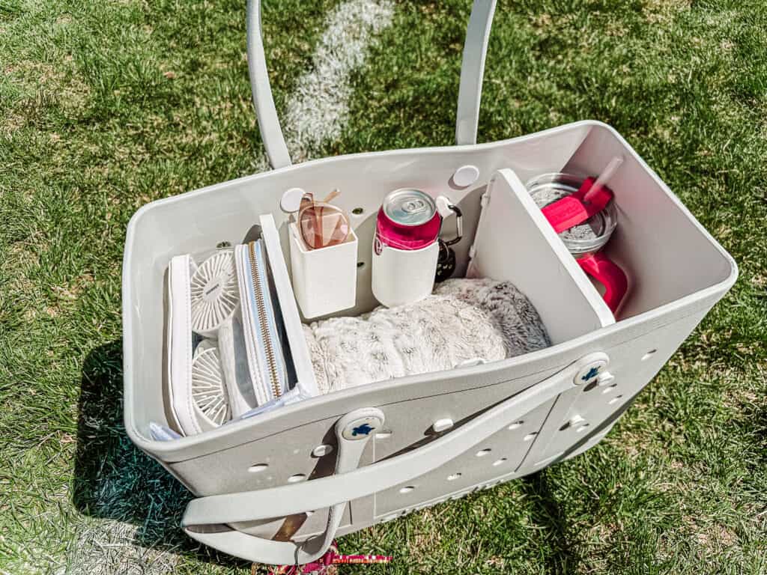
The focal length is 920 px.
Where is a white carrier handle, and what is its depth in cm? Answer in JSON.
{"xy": [359, 481], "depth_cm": 76.5}
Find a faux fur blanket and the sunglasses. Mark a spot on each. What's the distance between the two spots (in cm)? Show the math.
Faux fur blanket: pixel (425, 334), depth ≈ 91.1 cm
Sunglasses: pixel (322, 221), depth ≈ 90.0 cm
Offset in the image plane ≈ 15.1 cm
Depth offset = 91.1 − 90.0 = 1.1 cm
Total distance = √(offset in the image plane² + depth offset²) = √(15.1² + 1.1²) = 15.1 cm
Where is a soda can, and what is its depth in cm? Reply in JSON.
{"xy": [406, 248], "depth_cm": 91.7}
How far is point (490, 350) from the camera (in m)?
0.906
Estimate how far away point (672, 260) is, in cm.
94.7
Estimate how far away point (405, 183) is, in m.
0.960
